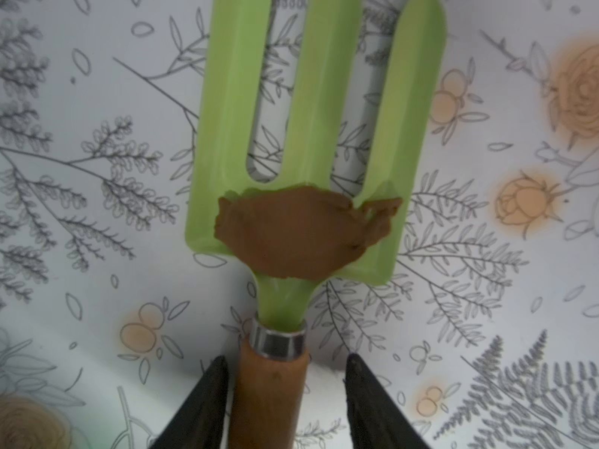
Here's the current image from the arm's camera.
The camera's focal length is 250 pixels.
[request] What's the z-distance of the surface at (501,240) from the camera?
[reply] around 9.7 centimeters
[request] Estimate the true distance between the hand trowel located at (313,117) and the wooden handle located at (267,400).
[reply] around 8.1 centimeters
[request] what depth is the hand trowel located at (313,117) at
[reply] around 7.3 centimeters
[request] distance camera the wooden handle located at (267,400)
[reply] around 7.8 centimeters
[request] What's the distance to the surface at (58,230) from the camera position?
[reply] around 7.9 centimeters
